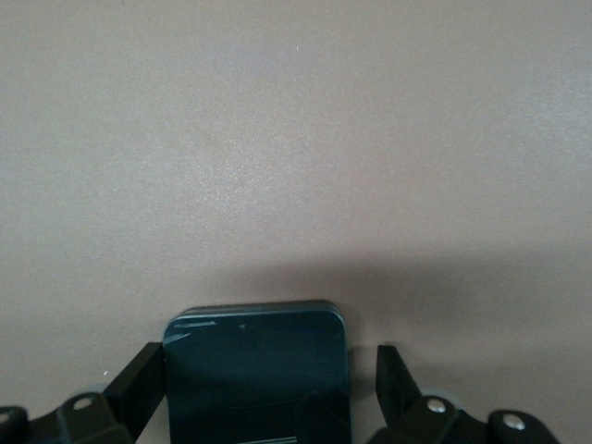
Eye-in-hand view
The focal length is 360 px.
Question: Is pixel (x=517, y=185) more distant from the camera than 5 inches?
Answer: Yes.

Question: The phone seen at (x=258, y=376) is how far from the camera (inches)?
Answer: 5.5 inches.

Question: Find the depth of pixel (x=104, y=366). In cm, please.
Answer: 15.5 centimeters.

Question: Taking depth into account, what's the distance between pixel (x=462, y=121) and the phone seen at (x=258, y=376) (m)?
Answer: 0.134 meters.

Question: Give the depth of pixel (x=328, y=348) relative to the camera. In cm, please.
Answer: 13.8 centimeters.

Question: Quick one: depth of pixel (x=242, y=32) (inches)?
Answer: 6.2 inches.

